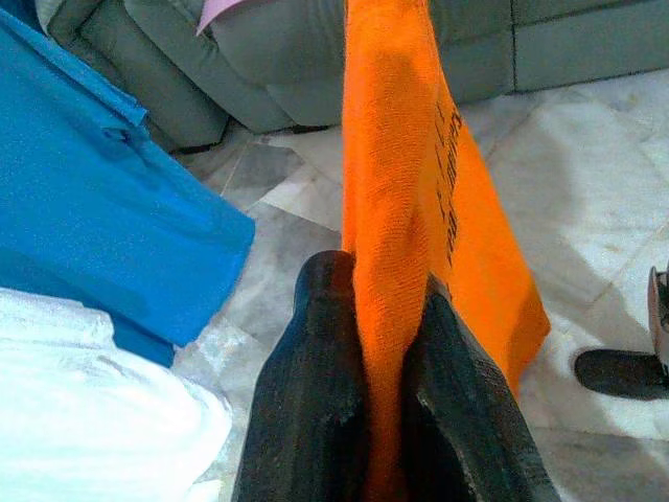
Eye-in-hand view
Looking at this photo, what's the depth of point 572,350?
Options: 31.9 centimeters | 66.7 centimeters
66.7 centimeters

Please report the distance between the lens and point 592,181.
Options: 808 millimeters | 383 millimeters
808 millimeters

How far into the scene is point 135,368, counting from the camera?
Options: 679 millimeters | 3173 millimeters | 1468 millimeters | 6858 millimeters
679 millimeters

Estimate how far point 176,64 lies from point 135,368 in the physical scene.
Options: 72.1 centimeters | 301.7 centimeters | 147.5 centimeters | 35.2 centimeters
72.1 centimeters

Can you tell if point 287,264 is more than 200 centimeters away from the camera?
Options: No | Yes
No

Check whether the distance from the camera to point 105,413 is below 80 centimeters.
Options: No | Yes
Yes

